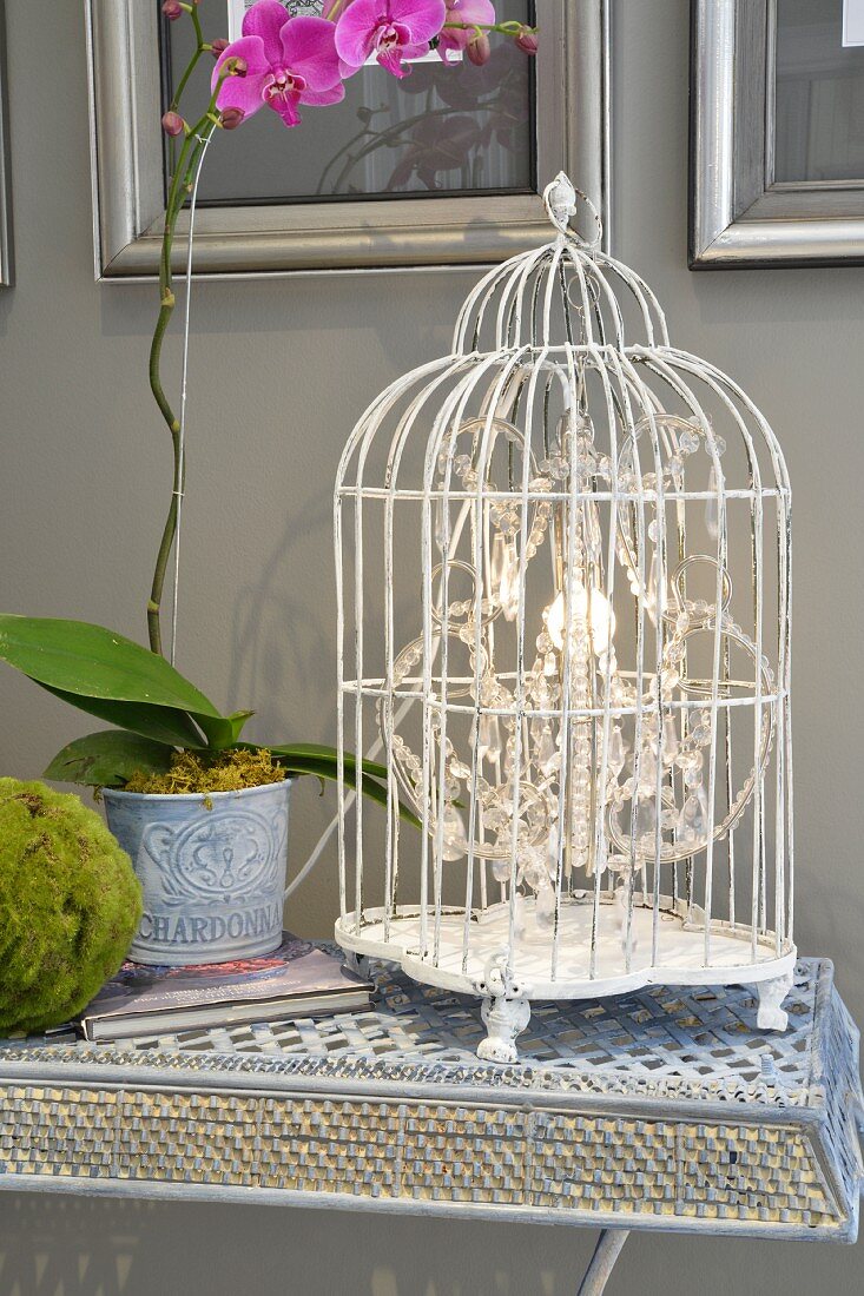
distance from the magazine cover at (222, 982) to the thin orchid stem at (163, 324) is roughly 1.5 feet
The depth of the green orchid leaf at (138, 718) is 4.2 feet.
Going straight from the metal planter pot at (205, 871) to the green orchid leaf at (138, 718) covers 0.4 feet.
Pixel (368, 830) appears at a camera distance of 4.8 feet.
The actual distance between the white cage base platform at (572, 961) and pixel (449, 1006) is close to 0.3 feet.
